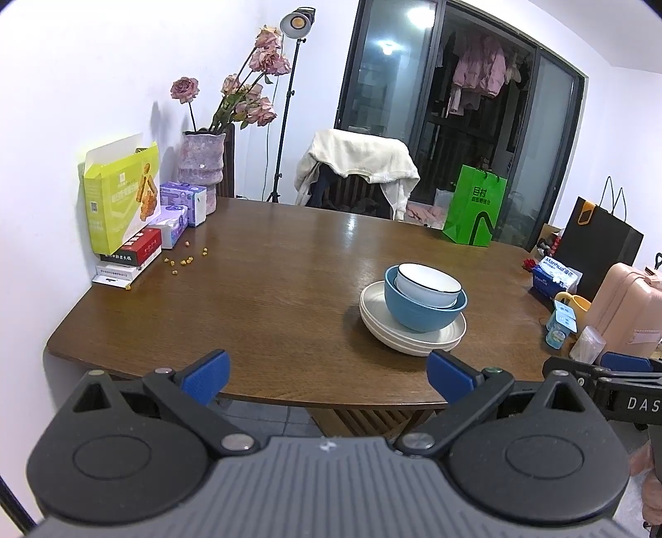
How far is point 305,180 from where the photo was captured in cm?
176.9

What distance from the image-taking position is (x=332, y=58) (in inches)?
73.89

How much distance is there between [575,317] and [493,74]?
2.99 meters

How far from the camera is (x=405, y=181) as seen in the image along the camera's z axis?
1.82 m

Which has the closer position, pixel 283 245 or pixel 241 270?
pixel 241 270

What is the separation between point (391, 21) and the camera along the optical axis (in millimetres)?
1831

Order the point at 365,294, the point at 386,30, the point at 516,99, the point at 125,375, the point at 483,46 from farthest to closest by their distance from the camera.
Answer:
the point at 516,99 > the point at 483,46 > the point at 386,30 > the point at 365,294 > the point at 125,375

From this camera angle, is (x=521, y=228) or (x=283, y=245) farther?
(x=521, y=228)

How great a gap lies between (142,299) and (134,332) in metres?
0.09

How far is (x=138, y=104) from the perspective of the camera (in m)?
0.55

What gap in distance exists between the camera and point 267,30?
0.61 meters

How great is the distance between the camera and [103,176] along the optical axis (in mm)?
421

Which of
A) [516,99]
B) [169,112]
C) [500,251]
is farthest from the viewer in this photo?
[516,99]

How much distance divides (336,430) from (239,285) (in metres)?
0.79

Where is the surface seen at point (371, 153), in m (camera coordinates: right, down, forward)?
(0.251, -0.724, 1.720)

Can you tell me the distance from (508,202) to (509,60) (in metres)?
1.69

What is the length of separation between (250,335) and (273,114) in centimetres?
58.1

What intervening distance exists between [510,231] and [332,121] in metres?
2.17

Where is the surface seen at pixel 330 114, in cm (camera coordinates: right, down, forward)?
(0.8, -121.7, 210.7)

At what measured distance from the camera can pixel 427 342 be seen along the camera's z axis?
51.3 centimetres

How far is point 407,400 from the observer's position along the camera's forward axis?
0.43m

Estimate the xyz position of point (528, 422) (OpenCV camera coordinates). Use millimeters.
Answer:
(51, 37, 60)

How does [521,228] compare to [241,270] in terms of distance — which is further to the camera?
[521,228]
